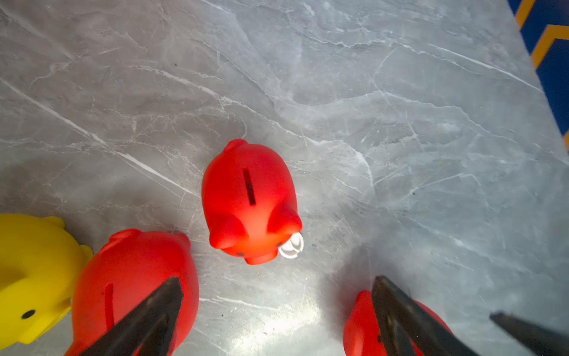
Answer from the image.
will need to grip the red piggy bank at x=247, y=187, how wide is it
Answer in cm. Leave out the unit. 8.8
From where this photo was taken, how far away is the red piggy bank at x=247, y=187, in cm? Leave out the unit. 17.8
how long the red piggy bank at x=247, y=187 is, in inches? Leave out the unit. 4.8
